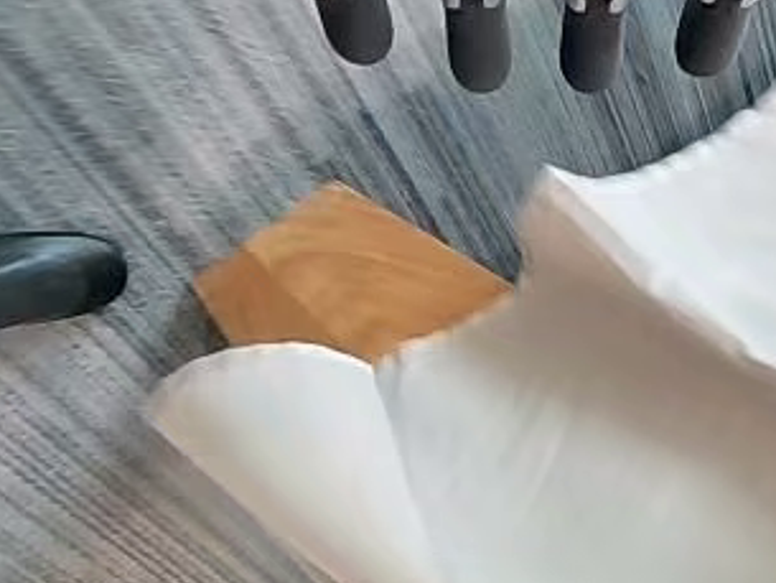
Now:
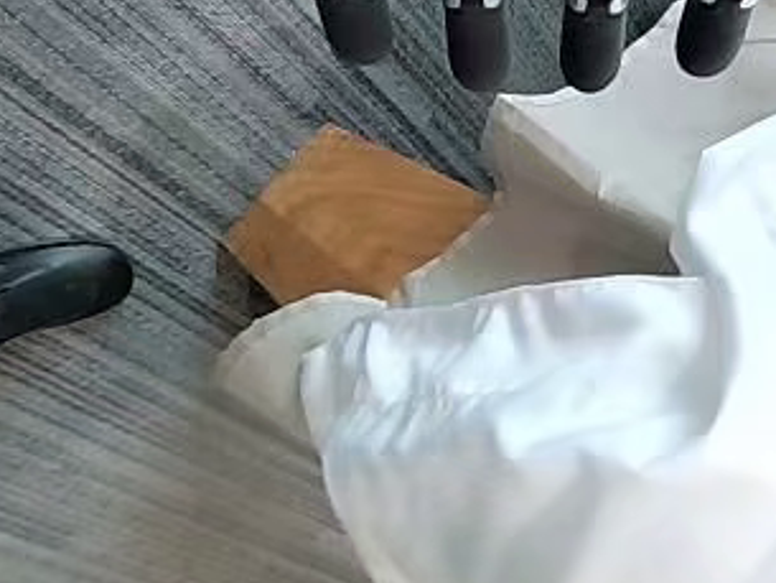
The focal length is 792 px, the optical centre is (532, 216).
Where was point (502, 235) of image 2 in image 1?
[524, 324]
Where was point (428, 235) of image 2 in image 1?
[433, 312]
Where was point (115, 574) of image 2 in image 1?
out of view
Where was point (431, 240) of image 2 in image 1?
[436, 317]
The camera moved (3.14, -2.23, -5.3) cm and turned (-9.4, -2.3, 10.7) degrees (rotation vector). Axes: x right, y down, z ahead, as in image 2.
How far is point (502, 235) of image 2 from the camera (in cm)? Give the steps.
In image 1: (524, 324)
Lens distortion: small
Without the rotation = (524, 324) rotated by (9.4, 2.3, -10.7) degrees = (564, 191)
Shift in x = 564 - 502 = 62 px
Pixels from centre = 564 - 532 = 32 px
Depth = (focal length × move right - pixels from centre × move ahead) / shift = (792 × 3.14 - 32 × (-5.3)) / 62 = (2486.88 - (-169.6)) / 62 = 2656.48 / 62 = 42.8 cm
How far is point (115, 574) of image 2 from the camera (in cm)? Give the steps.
In image 1: out of view, so can't triangulate
Estimated depth ≈ 72.7 cm
